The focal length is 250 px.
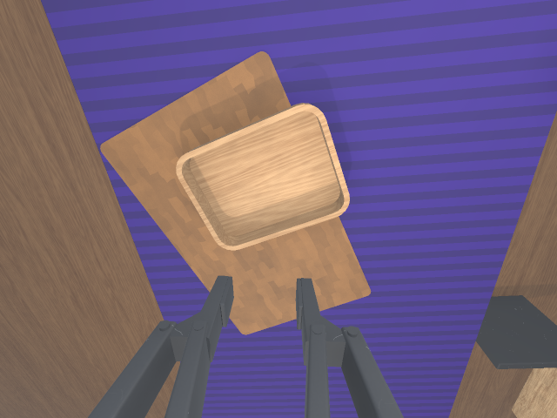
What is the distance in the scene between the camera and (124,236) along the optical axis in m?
1.23

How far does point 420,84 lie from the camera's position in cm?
28.0

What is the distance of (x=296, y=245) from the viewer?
373 millimetres

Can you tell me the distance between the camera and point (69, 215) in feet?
3.90

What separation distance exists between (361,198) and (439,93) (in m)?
0.15

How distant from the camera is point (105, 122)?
1.009ft

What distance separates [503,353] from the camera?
3.435 feet

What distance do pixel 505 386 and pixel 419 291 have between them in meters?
2.01

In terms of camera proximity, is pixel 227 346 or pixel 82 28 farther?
pixel 227 346

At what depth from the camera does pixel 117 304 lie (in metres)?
1.43

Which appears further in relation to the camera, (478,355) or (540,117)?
(478,355)

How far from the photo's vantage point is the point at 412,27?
25.9cm

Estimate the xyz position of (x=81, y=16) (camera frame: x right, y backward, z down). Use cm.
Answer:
(-20.4, -26.3, -19.9)

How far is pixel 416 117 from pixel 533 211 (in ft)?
4.13

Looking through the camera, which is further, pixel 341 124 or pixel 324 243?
pixel 324 243

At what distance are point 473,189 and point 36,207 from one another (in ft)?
5.29

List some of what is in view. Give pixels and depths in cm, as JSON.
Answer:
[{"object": "tray", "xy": [266, 178], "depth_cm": 32.7}]

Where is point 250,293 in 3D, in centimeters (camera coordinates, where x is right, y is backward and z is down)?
(-4.6, -41.5, 13.7)
